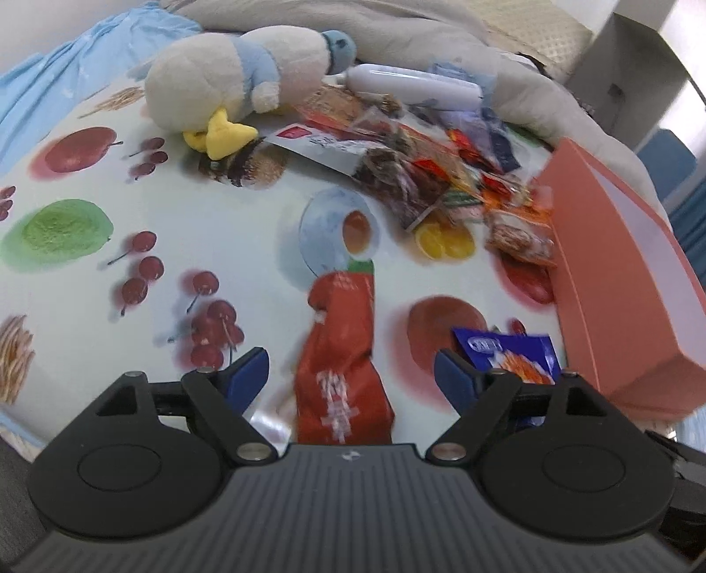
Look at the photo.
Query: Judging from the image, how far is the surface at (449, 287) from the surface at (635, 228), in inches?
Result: About 18.0 in.
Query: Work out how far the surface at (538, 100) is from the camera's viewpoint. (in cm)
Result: It's 58.1 cm away.
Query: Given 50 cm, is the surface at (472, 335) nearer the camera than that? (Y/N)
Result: Y
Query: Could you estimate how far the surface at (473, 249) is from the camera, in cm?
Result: Close to 31.7 cm.
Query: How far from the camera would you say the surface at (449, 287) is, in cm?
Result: I'd estimate 27.4 cm.
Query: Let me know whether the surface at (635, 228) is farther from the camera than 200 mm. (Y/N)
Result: Y
